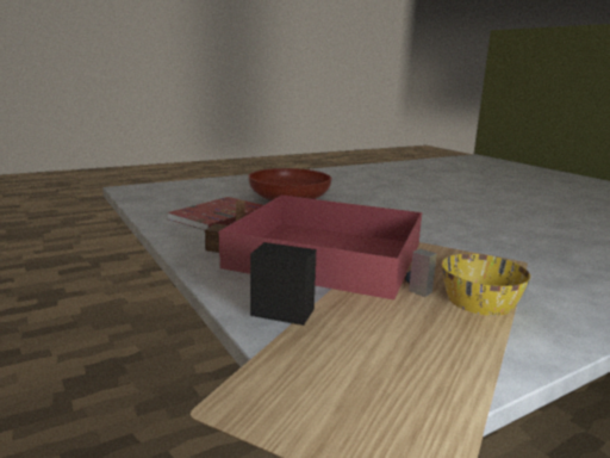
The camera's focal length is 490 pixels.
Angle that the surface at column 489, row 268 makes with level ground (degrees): 75 deg
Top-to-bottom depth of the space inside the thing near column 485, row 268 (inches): 2.0 in
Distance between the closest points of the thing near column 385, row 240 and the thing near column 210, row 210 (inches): 3.6 in
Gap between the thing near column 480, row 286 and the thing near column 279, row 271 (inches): 7.9 in
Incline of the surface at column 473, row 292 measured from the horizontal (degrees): 76 deg
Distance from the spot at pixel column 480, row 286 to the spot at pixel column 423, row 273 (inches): 3.7 in
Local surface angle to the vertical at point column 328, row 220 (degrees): 0 deg
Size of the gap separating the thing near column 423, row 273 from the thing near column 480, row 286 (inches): 0.4 in
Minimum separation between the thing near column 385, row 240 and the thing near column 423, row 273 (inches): 0.6 in
